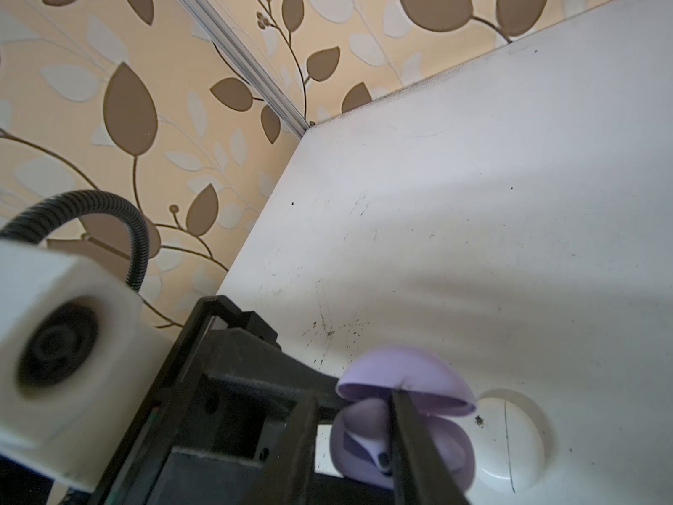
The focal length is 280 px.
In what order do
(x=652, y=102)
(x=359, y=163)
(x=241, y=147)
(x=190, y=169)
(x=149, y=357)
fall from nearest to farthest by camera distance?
(x=149, y=357), (x=652, y=102), (x=359, y=163), (x=190, y=169), (x=241, y=147)

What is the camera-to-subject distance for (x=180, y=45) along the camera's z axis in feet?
1.94

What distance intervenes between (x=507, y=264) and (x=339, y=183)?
0.32m

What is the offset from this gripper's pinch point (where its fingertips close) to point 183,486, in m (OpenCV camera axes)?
(-0.054, 0.022, 0.001)

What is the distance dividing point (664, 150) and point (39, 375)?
0.37m

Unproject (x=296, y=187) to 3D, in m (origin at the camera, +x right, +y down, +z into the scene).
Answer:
(-0.081, -0.128, 0.599)

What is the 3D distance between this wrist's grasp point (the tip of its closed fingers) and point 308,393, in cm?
1.6

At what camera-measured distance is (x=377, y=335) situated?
0.987 ft

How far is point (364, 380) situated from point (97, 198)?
0.13 m

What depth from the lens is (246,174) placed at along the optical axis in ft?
2.30

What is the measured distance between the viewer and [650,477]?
146 millimetres

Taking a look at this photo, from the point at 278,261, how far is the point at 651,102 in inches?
19.17

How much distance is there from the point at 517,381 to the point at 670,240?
14.0 centimetres

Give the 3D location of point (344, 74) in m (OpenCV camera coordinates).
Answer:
(0.019, -0.357, 0.596)

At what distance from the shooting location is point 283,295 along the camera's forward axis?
442mm

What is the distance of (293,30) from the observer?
1.860ft

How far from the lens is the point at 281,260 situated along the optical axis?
49.6 centimetres

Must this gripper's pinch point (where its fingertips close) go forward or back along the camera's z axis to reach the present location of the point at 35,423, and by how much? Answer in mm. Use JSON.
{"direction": "back", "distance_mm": 30}

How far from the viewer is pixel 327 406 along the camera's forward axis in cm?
10.6

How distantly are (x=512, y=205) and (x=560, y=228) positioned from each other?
0.05 m

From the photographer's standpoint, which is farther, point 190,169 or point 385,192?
point 190,169

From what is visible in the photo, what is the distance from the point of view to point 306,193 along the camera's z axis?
561 mm

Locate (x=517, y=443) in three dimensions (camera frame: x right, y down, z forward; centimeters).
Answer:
(11.3, 11.2, 17.3)

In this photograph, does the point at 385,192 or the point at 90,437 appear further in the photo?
the point at 385,192

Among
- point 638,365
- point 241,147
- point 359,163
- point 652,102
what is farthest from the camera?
point 241,147

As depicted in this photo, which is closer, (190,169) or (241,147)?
(190,169)

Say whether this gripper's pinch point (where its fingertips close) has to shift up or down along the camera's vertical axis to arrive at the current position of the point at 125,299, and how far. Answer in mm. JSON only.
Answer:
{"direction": "up", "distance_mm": 36}
